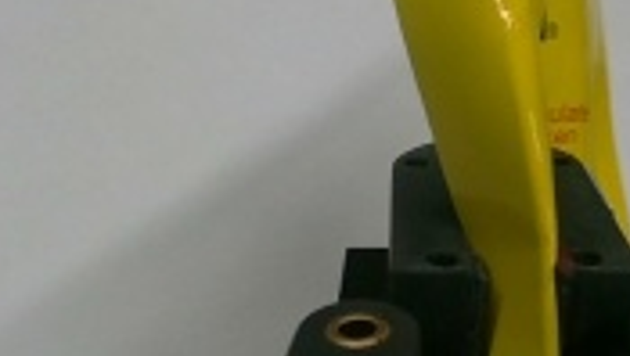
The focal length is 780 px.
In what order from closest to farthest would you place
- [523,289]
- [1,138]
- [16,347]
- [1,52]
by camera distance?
1. [523,289]
2. [16,347]
3. [1,138]
4. [1,52]

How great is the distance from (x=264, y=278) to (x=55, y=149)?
0.085 m

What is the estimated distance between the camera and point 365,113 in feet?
0.918

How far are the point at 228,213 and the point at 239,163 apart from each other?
2.0 centimetres

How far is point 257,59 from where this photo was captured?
0.295m

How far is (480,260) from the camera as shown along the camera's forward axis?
80mm

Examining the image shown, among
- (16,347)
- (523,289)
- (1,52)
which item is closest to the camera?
(523,289)

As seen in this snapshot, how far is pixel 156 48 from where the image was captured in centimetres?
29.7

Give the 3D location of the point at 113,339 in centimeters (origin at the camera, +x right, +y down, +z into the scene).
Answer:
(-5.6, 4.5, 22.8)

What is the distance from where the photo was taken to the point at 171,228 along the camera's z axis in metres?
0.250

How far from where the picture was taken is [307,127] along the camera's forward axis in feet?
0.904

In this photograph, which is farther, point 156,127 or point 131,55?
point 131,55

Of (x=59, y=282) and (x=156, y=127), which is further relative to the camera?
(x=156, y=127)

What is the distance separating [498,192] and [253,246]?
0.563ft

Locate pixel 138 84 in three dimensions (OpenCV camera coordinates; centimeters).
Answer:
(-6.2, -3.3, 28.6)

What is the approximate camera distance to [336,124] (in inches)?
10.91

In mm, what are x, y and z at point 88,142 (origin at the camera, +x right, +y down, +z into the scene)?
(-74, -12, 270)

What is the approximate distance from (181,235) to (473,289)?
181 millimetres

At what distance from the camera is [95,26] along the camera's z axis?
303 millimetres

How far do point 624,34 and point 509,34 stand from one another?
261mm

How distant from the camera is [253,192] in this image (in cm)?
25.9

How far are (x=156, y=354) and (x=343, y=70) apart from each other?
0.410 feet

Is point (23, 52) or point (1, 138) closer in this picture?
point (1, 138)
